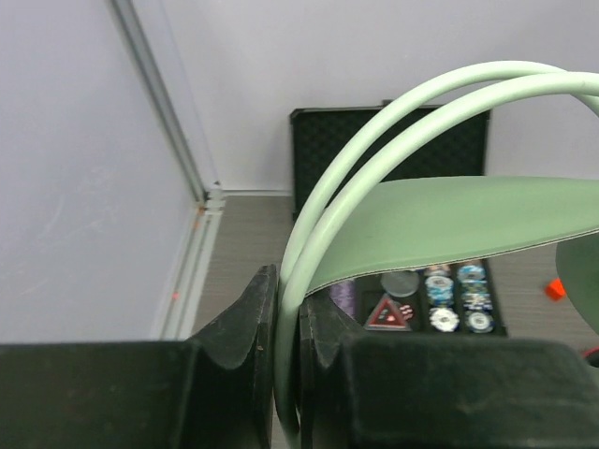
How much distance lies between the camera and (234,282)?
74.9cm

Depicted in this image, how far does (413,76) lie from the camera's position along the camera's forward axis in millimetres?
662

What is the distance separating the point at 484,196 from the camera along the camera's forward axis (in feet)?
0.431

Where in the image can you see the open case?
(341, 141)

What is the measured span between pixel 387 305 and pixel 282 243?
24.8 cm

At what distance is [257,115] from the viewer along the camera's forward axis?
2.463ft

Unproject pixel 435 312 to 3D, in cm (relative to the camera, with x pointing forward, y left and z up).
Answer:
(62.7, -21.0, -13.7)

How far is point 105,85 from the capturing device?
567 millimetres

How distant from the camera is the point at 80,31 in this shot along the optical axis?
50.7 cm

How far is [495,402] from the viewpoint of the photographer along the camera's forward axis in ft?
0.110

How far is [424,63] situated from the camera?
64.1 centimetres

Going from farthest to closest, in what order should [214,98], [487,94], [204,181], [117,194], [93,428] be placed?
[204,181] > [214,98] > [117,194] > [487,94] > [93,428]

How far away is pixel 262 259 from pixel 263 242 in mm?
40

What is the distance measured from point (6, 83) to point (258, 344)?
46.1 cm

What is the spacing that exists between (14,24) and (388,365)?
0.527 meters

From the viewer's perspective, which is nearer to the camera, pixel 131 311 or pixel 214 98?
pixel 131 311

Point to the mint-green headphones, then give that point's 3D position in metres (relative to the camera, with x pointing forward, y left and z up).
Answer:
[477,211], at (0.127, -0.056, 0.004)

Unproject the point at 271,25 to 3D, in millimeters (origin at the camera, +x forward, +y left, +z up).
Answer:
(618, 43, 305)

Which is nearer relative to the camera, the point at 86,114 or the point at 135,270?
the point at 86,114
